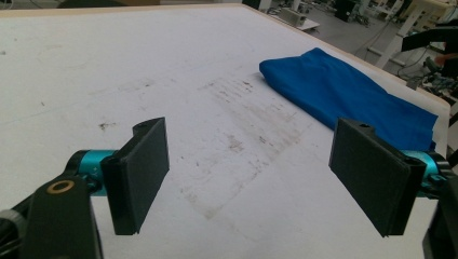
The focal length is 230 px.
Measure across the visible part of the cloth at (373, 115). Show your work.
True span ≈ 21.9 cm
Opposite edges: (276, 59), (429, 148)
Apparent span = √((429 - 276)² + (148 - 59)²) = 177 px
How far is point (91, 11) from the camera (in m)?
0.372
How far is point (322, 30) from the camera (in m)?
3.265
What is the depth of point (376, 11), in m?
4.590
